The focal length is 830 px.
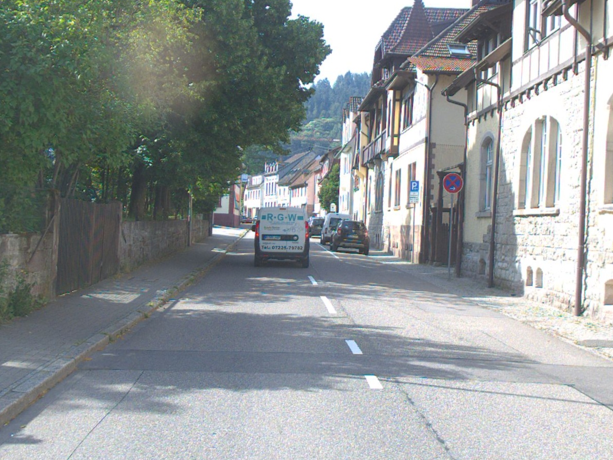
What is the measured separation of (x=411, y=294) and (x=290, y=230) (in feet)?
27.6

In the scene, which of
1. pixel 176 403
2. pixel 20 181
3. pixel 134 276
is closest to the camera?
pixel 176 403

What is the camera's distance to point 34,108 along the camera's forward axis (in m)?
9.67

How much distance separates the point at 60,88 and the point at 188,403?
14.9 feet

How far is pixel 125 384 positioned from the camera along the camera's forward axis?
7415 millimetres

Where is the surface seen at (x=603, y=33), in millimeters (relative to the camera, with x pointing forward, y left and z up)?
(14947, -5362, 3383)

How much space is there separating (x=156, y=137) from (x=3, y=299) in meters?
13.2

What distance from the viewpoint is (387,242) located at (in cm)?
4609

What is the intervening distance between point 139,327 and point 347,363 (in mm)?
3586

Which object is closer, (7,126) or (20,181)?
(7,126)

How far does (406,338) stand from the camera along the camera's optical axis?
1072 cm

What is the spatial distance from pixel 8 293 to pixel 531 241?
12.2 meters

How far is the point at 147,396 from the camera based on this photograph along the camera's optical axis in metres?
6.96

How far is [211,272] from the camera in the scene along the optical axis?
22362 mm

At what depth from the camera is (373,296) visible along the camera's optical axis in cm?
1655

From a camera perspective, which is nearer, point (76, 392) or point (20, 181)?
point (76, 392)

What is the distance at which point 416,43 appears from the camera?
1617 inches

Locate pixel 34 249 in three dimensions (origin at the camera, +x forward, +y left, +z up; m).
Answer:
(11.72, 3.87, -0.27)

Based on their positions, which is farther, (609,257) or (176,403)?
(609,257)

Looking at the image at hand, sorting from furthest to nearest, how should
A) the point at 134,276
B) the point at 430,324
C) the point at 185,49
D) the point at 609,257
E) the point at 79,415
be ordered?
the point at 185,49
the point at 134,276
the point at 609,257
the point at 430,324
the point at 79,415

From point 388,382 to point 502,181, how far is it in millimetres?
14731

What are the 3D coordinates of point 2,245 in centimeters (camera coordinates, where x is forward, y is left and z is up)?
(1037, 382, -18)

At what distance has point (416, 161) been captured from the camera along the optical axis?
35.2 m
